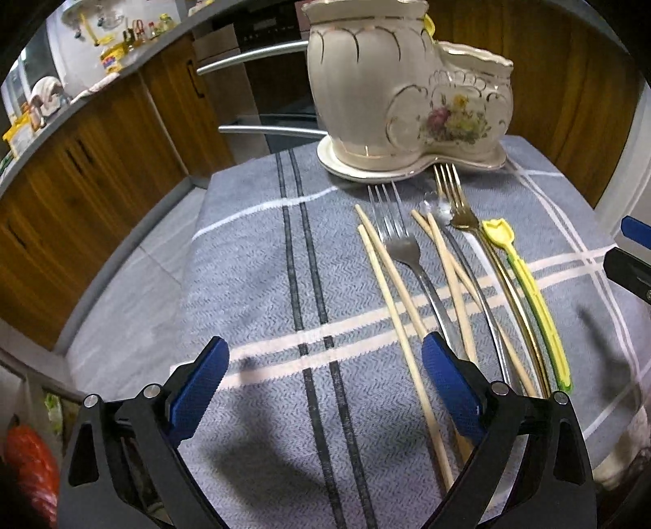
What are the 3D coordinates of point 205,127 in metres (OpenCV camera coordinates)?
(-0.431, -0.508, 0.720)

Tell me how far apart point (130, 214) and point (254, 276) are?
1152 mm

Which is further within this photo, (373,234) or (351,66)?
(373,234)

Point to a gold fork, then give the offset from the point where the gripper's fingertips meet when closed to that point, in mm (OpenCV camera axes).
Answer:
[462,211], offset (106, -79, 40)

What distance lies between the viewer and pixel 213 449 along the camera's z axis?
0.10 meters

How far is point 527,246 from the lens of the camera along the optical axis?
0.15 meters

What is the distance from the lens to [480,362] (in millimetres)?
111

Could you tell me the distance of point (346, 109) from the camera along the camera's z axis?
138 millimetres

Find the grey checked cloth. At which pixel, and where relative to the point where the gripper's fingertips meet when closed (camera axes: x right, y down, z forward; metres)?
(264,285), offset (-0.039, -0.024, 0.027)

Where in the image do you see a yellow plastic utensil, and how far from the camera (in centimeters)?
(525,285), 12.7 centimeters

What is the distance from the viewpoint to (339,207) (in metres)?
0.19

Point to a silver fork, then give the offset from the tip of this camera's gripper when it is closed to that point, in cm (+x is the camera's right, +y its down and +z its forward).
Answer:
[400,248], offset (5.0, -4.8, 3.0)

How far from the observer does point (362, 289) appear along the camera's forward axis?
0.15 metres

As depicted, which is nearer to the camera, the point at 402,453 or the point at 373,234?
the point at 402,453

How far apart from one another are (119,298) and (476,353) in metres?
1.22

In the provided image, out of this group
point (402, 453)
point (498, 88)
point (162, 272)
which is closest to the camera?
point (402, 453)

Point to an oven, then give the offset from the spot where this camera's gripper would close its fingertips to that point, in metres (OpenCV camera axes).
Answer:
(260, 81), offset (-0.160, -0.496, 0.346)

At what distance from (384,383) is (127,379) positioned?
3.085 ft

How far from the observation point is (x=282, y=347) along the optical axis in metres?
0.13

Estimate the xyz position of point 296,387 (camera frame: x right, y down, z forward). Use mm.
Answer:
(-15, 61, 119)

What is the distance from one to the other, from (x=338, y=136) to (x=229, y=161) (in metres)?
0.81

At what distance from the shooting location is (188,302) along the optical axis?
156 mm

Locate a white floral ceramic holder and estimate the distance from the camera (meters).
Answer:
(407, 89), 0.117 meters
